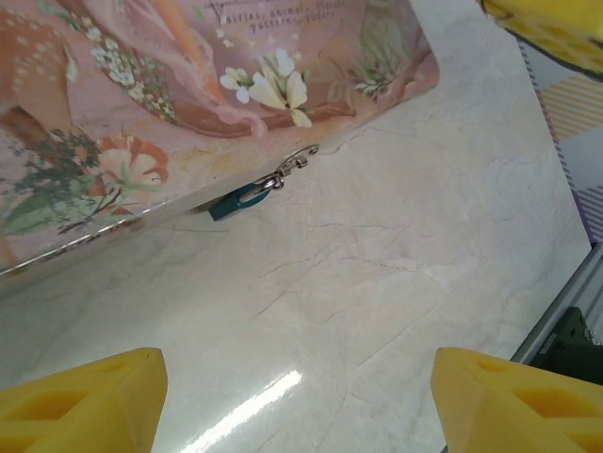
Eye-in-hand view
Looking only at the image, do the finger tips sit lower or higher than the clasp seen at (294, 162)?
lower
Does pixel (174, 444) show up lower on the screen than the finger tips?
yes
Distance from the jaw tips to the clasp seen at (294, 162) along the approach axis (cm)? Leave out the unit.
7.7
